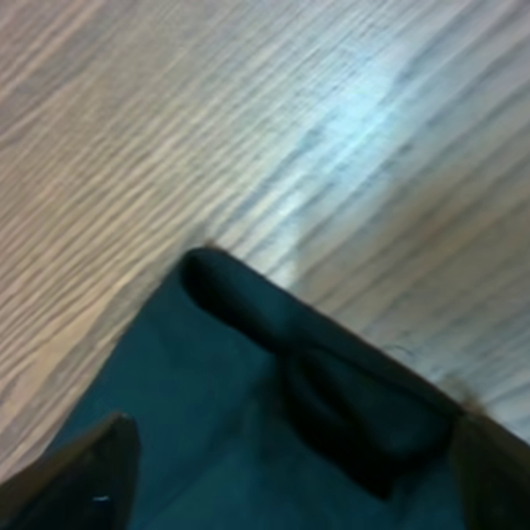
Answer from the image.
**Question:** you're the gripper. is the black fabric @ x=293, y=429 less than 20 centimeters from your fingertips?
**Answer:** Yep

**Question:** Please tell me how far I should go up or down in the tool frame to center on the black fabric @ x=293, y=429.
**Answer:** Down: 7.7 centimeters

